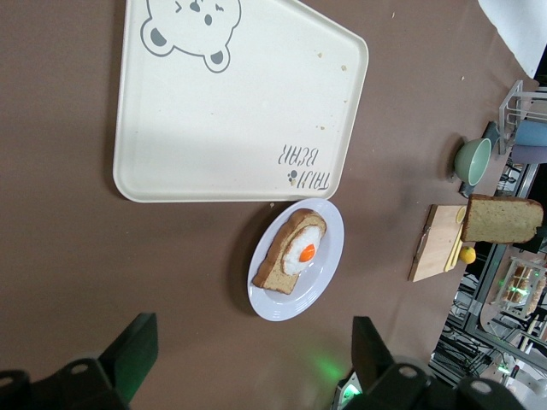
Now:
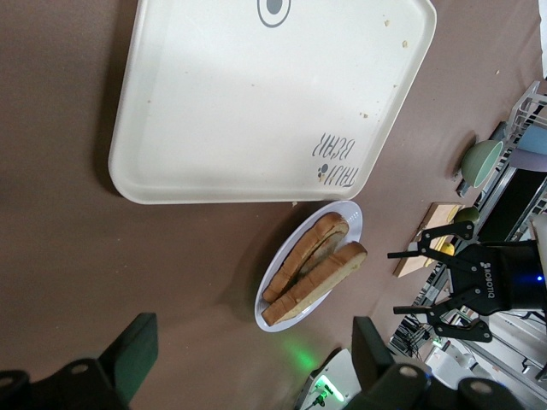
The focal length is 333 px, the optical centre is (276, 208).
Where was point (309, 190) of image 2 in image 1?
[283, 192]
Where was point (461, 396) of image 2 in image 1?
on the gripper
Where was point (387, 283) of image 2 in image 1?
[404, 288]
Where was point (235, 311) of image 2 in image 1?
[236, 302]
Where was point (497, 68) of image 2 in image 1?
[461, 75]
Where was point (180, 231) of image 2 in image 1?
[174, 227]
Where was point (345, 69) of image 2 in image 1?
[291, 94]
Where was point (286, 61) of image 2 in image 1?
[236, 93]
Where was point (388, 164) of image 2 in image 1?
[362, 168]
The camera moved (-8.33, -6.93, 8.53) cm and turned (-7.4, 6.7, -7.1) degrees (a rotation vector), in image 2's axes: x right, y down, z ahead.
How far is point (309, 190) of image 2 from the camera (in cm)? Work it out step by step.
Same point in image 1: (283, 192)
Lens distortion: small
With the camera's turn undone = (283, 192) rotated by (7.4, -6.7, 7.1) degrees = (248, 147)
Parallax in x = 248 - 309 = -61 px
Pixels from centre = 248 - 276 = -28 px
Depth = (focal length · move right - pixels from centre · move ahead) / parallax = (333 · (-8.33) - (-28) · 8.53) / (-61) = (-2773.89 - (-238.84)) / (-61) = -2535.05 / (-61) = 41.6 cm
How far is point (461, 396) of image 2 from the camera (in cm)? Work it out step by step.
Same point in image 1: it moves with the camera, so can't triangulate
Depth ≈ 9.6 cm
